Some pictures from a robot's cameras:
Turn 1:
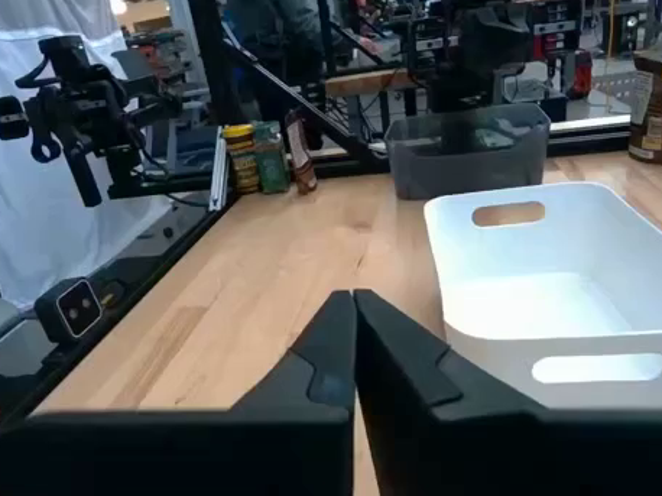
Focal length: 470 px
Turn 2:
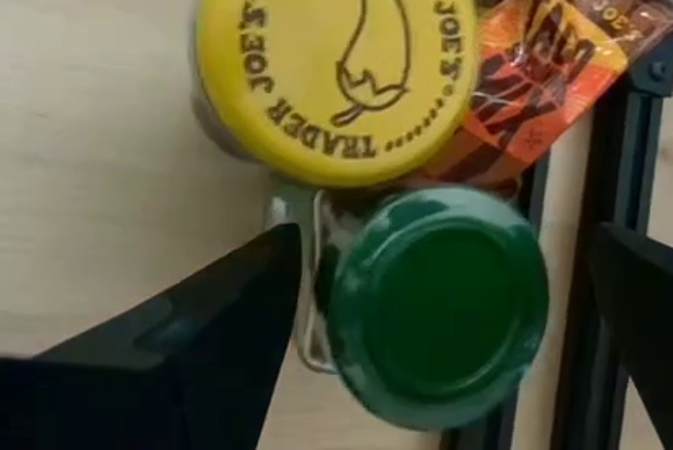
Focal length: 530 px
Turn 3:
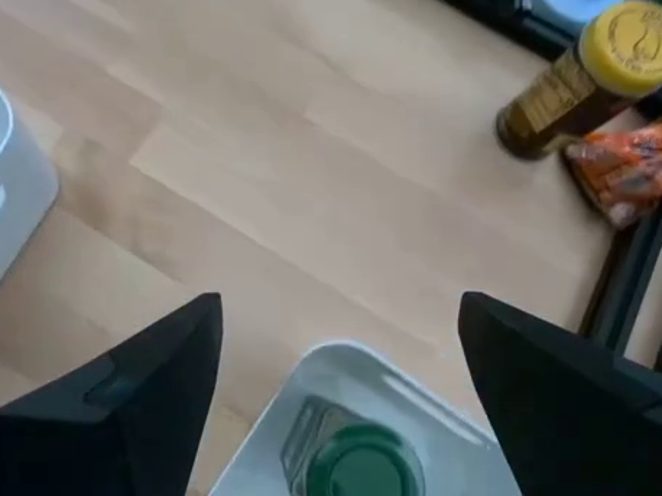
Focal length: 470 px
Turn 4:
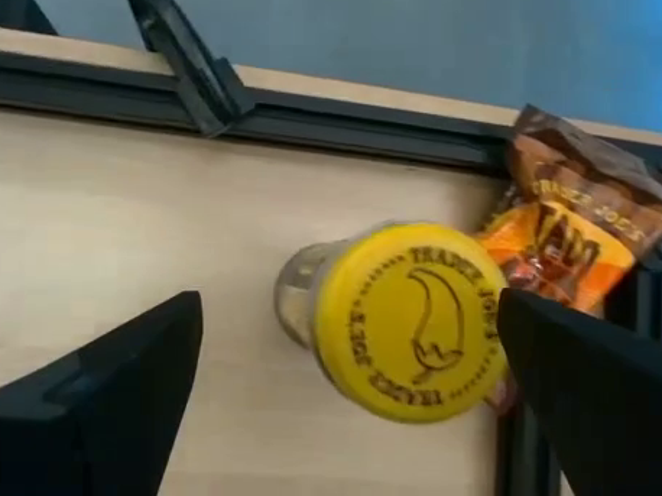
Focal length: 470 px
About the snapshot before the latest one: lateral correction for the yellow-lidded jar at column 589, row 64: right by 14.4 centimeters
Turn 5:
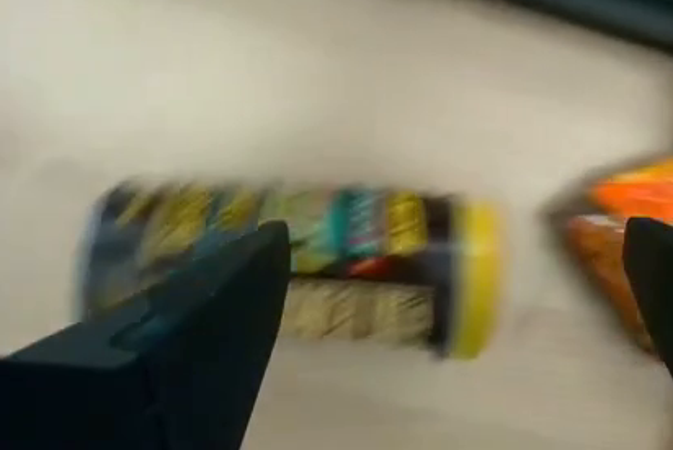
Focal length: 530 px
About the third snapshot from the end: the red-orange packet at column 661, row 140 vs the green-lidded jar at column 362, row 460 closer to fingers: the green-lidded jar
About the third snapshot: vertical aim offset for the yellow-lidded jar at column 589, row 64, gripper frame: up by 5.2 centimeters
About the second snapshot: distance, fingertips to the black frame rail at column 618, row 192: 14.0 centimeters
